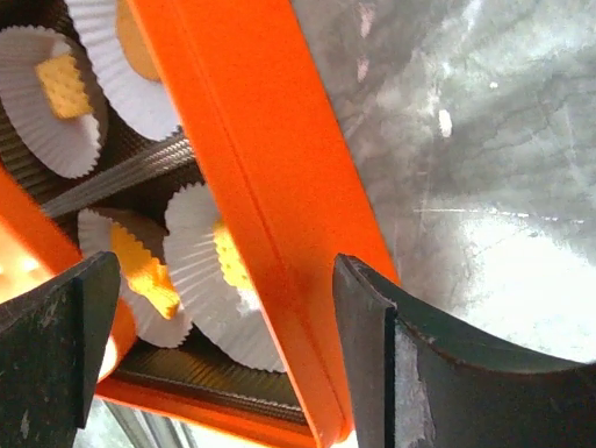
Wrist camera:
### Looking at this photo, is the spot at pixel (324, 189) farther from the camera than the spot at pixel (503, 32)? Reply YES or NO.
YES

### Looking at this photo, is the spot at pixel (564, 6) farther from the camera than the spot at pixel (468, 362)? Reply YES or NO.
YES

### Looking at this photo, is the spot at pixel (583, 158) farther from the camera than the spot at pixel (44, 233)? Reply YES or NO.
NO

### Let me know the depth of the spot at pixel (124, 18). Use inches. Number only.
8.0

